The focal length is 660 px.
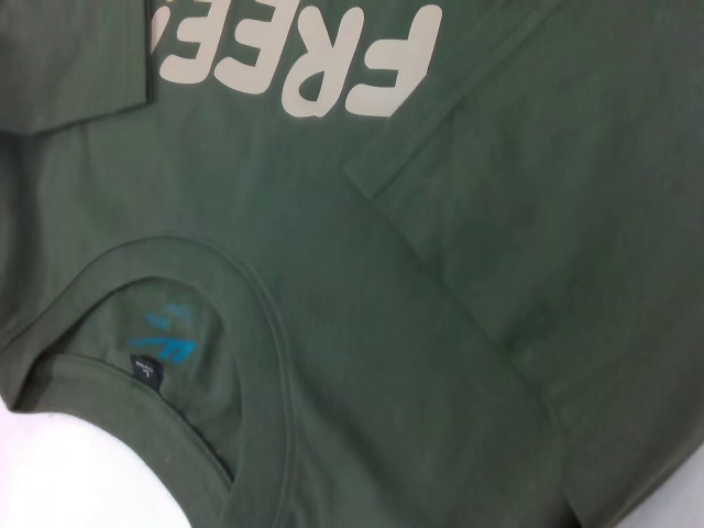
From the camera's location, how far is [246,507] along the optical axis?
0.26 meters

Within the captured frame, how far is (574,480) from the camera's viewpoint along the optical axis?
0.20m

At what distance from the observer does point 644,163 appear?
21.3cm

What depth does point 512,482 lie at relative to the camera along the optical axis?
213 mm

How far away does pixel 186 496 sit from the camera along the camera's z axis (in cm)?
27.4

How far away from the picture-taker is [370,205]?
0.26 meters

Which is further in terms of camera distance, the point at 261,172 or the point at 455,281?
the point at 261,172

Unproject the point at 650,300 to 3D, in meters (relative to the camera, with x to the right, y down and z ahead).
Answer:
(0.088, 0.011, 0.204)

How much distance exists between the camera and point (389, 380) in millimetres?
241

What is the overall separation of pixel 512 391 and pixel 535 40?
12.4 cm

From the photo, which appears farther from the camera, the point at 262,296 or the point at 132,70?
the point at 132,70

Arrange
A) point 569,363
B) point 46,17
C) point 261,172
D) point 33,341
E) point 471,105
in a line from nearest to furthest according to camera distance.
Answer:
1. point 569,363
2. point 471,105
3. point 261,172
4. point 33,341
5. point 46,17

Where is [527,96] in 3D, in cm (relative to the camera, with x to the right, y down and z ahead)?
(6.0, -6.0, 23.7)

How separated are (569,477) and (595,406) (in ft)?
0.08

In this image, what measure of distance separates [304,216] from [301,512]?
11.5cm

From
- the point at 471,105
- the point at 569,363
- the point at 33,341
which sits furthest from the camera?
the point at 33,341

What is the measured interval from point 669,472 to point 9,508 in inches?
11.73

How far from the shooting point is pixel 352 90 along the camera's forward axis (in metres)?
0.28

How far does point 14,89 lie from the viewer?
395 millimetres

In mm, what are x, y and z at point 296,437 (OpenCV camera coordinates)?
(-24, 65, 255)

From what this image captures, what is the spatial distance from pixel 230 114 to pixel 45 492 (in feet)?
0.65

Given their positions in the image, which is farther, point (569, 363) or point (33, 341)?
point (33, 341)

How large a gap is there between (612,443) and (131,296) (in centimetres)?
21.9
